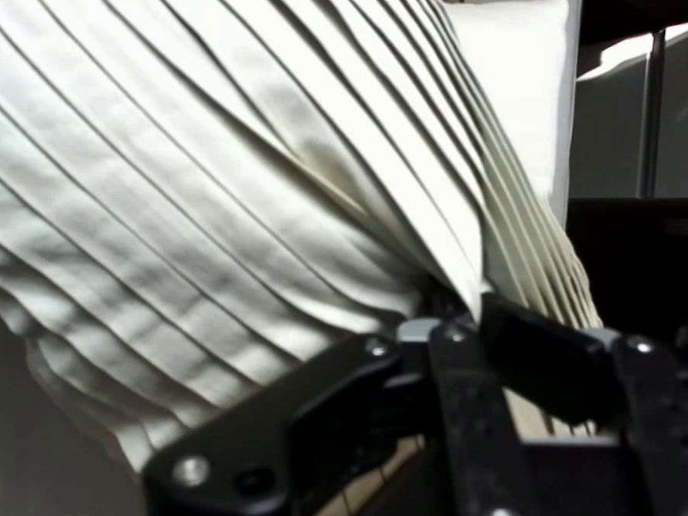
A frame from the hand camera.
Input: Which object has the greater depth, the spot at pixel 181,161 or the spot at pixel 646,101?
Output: the spot at pixel 646,101
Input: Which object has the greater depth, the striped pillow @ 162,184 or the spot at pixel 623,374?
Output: the striped pillow @ 162,184
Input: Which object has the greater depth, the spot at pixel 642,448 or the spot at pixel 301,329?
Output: the spot at pixel 301,329
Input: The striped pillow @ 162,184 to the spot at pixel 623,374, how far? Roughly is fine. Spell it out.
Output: eleven centimetres
